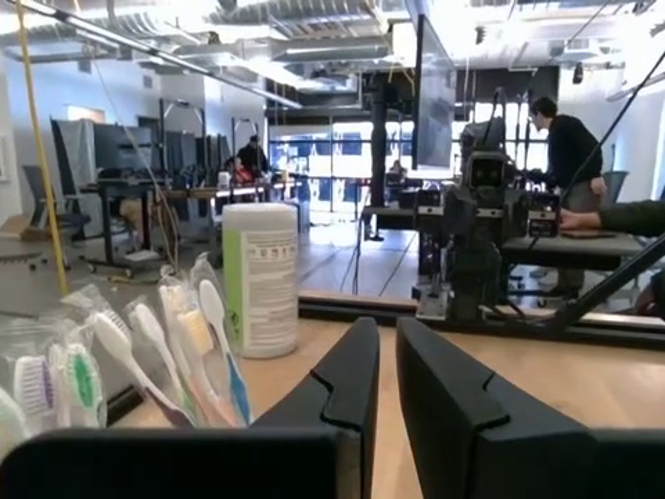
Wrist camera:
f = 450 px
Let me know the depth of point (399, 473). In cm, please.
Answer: ~39.3cm
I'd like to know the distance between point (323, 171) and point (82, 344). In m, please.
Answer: ~5.358m
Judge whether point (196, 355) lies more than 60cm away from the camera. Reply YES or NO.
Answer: NO
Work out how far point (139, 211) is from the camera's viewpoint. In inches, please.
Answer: ~186.7in
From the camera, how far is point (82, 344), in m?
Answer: ~0.247m
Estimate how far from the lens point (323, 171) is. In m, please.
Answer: ~5.509m
